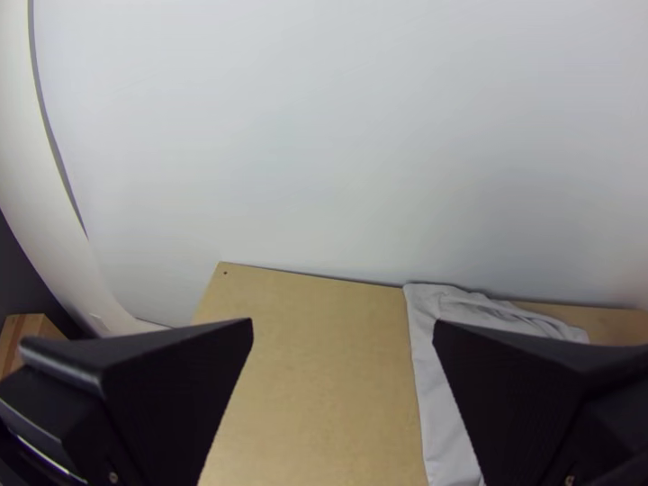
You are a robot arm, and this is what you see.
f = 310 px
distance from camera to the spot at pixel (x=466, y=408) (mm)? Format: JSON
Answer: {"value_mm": 77}
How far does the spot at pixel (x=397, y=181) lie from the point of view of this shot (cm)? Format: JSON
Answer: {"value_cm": 44.4}
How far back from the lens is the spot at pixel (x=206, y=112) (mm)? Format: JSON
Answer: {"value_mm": 394}
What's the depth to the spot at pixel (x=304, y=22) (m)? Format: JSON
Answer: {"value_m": 0.302}
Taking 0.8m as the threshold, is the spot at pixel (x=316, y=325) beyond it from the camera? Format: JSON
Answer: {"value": false}
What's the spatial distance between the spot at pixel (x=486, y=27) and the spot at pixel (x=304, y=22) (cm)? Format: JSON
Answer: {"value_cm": 22.0}
